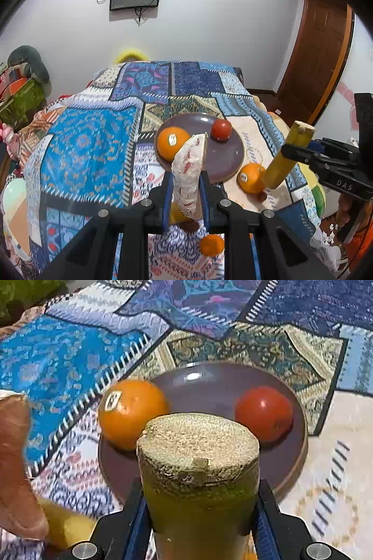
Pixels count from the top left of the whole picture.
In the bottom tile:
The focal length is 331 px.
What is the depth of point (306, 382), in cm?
36.4
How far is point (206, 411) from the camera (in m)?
0.335
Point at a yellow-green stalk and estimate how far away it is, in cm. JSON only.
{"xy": [200, 510], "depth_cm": 9.1}
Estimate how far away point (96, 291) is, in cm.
56.1
